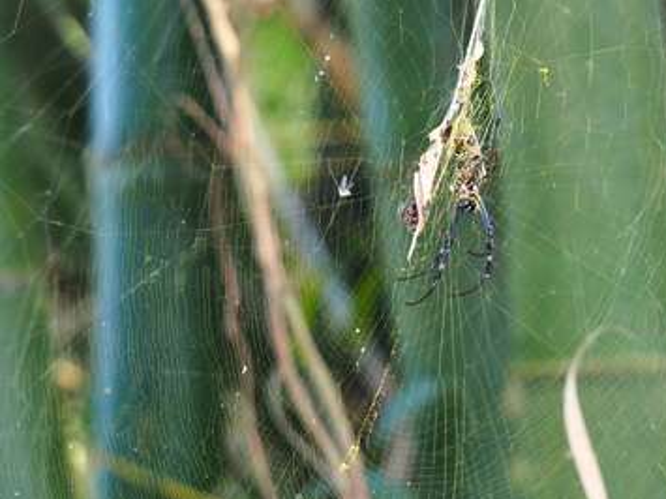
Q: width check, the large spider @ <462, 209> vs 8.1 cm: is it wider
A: no
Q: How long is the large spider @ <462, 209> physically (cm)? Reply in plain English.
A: 7.8 cm or so.
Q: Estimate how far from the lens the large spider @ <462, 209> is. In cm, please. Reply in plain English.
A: Roughly 98.2 cm from the viewpoint.
